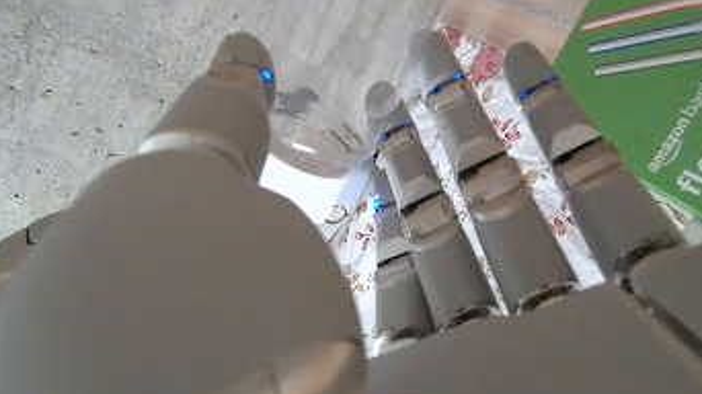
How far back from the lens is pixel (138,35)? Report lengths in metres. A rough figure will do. 0.66 metres
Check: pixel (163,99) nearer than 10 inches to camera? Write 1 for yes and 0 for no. 0
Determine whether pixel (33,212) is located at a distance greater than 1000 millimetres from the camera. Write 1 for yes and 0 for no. 0
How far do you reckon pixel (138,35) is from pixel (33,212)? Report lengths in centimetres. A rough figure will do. 29 centimetres
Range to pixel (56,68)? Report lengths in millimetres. 630 millimetres
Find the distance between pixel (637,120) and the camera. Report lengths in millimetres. 182 millimetres
